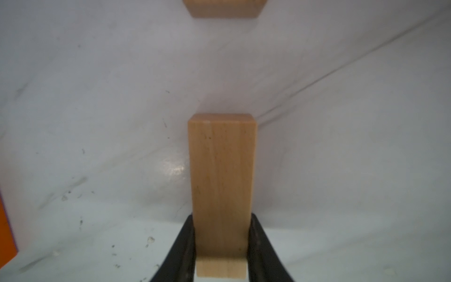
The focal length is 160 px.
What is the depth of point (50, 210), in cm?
10.0
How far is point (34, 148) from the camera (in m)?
0.087
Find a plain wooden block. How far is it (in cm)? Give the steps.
Position in the image: (215, 10)
Endpoints: (187, 9), (262, 9)
Size in pixels = 262 − 187 = 75 px
Real size ≈ 3.0 cm
Distance from the camera = focal length × real size / size in pixels = 160 × 3.0 / 75 = 6.4 cm
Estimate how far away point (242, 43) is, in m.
0.068
